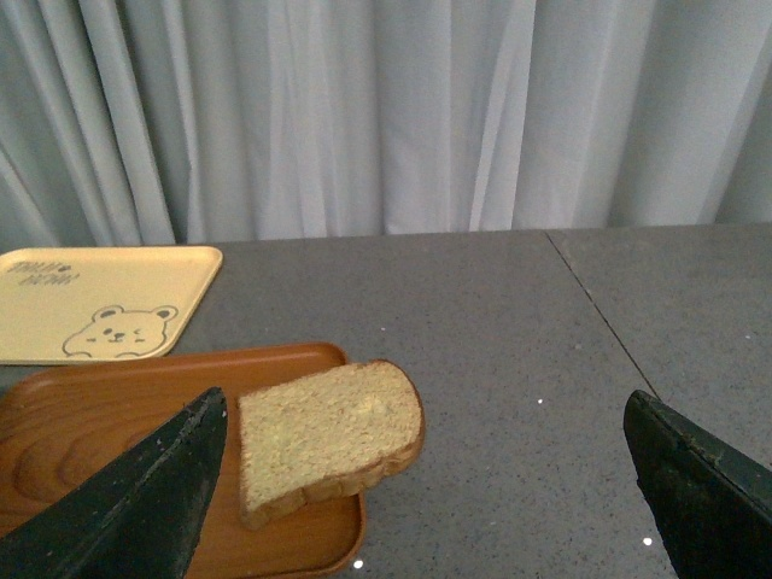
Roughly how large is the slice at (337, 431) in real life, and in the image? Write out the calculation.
Actual size ~ 13.9 cm
Opposite edges: (242, 464), (419, 403)
Size in pixels = sqrt((419 - 242)**2 + (464 - 403)**2) = 187 px
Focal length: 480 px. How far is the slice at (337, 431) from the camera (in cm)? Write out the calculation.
Depth = focal length * actual size / size in pixels = 480 * 13.9 / 187 = 35.7 cm
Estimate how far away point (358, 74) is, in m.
0.581
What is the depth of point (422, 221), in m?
0.680
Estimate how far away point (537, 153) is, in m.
0.629
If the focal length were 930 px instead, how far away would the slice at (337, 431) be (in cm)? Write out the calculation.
Depth = focal length * actual size / size in pixels = 930 * 13.9 / 187 = 69.1 cm
